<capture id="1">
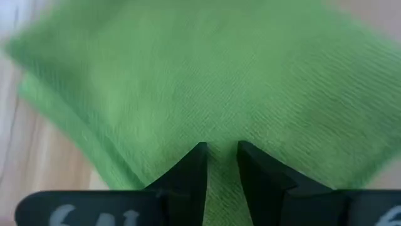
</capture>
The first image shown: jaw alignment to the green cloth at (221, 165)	left: 0 millimetres, down: 6 millimetres
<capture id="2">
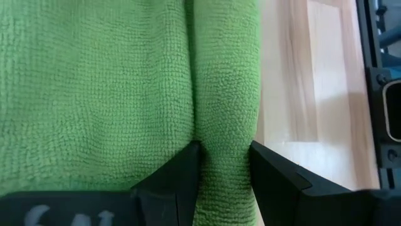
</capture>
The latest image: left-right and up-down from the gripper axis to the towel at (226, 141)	right: 2 millimetres, up: 10 millimetres
